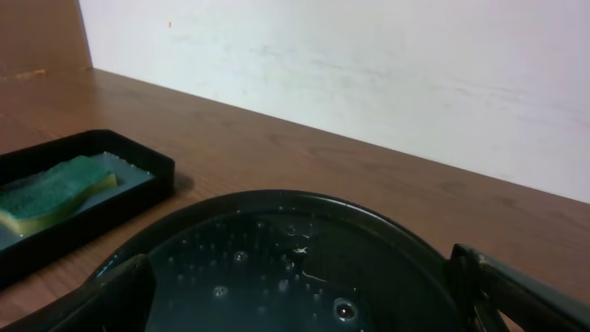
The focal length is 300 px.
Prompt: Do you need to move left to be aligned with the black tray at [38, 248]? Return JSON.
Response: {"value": true}

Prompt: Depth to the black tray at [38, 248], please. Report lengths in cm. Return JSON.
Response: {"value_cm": 27.2}

